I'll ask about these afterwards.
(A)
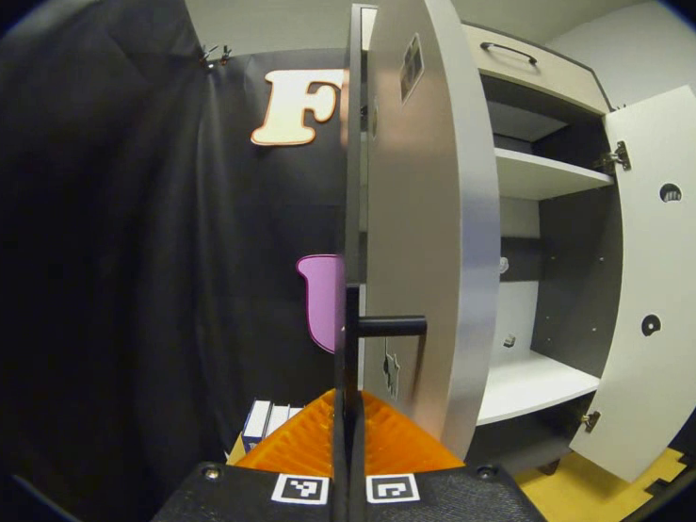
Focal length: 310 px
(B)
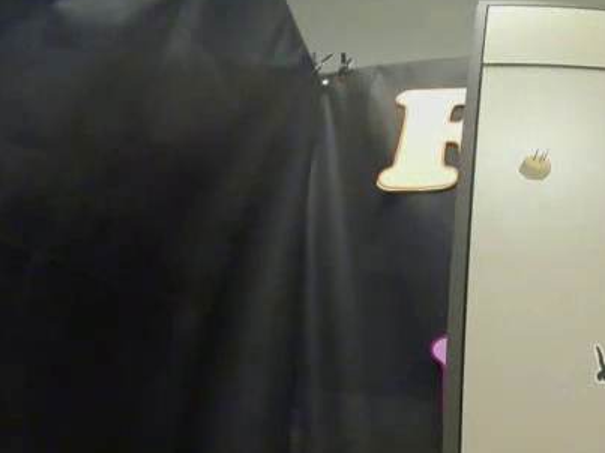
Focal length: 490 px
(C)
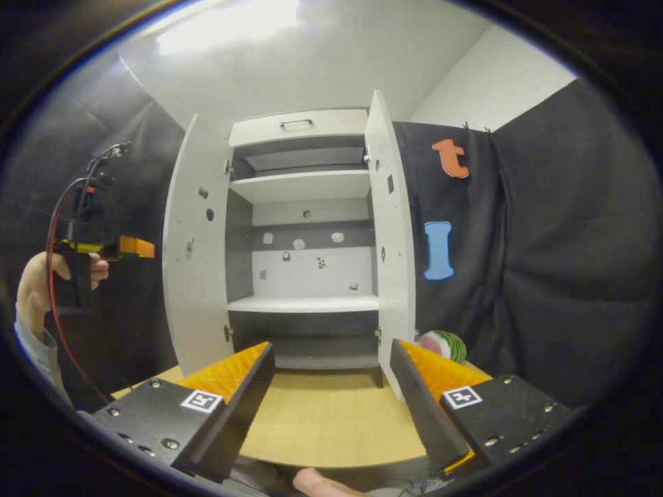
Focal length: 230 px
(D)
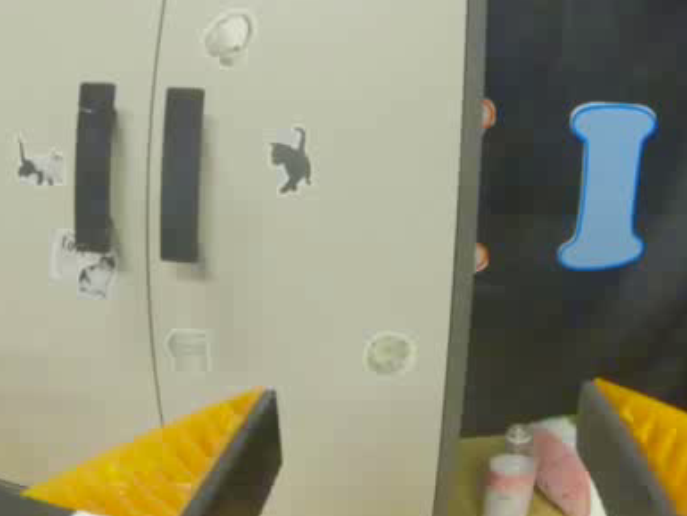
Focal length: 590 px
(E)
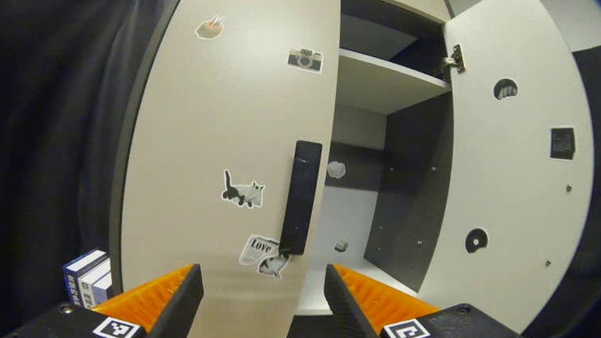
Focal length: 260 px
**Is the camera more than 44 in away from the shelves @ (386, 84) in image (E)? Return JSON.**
{"estimate": false}

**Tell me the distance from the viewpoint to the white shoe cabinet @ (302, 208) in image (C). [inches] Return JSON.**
{"estimate_in": 36.3}

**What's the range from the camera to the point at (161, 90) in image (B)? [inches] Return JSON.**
{"estimate_in": 24.0}

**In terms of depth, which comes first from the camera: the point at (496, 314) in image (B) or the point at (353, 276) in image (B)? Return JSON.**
{"estimate": "point at (496, 314) in image (B)"}

